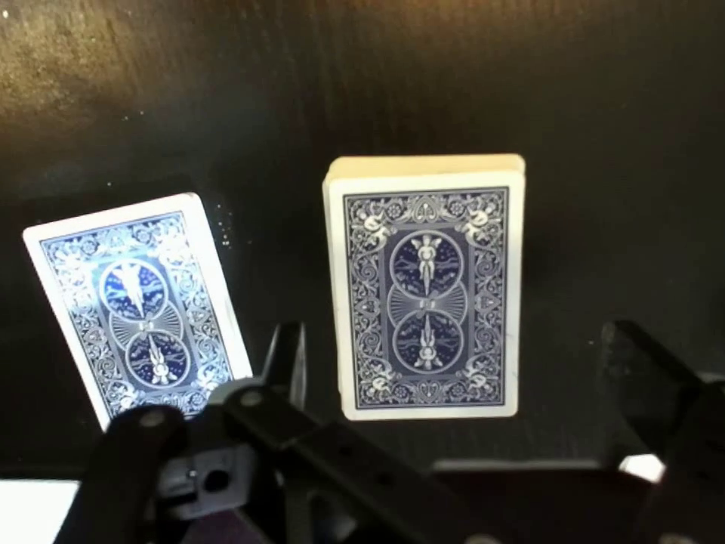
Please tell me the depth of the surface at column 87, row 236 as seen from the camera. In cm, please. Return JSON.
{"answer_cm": 19.7}
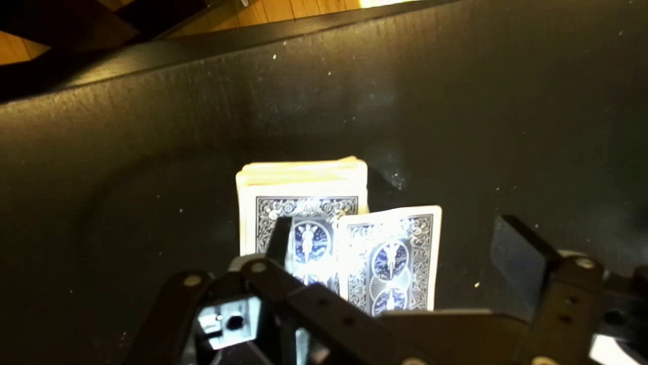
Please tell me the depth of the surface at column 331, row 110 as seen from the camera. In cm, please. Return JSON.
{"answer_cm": 19.6}
